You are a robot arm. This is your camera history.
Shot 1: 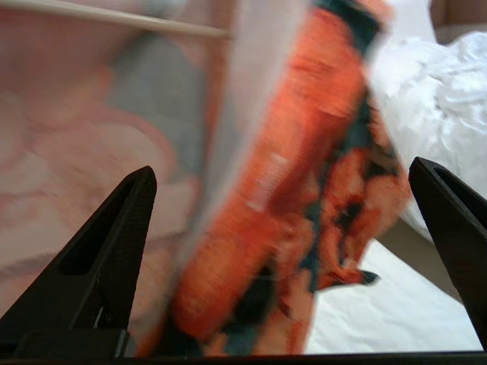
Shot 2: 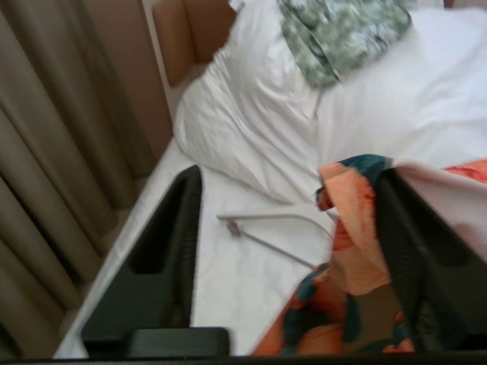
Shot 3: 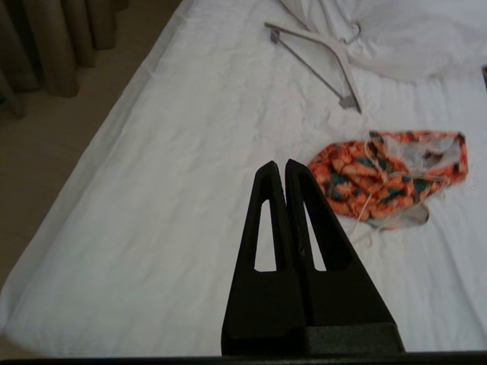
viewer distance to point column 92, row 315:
56.6cm
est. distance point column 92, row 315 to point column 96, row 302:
2.1cm
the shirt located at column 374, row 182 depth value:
82.5cm
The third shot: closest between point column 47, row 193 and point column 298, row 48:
point column 298, row 48
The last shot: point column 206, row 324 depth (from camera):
59.6cm
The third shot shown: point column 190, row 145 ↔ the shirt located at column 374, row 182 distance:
47.2cm
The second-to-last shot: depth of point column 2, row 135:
112.3cm
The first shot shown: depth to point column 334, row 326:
62.1cm
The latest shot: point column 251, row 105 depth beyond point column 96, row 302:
35.4cm
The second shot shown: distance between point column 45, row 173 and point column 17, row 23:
57.3cm
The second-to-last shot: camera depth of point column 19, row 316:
111.3cm
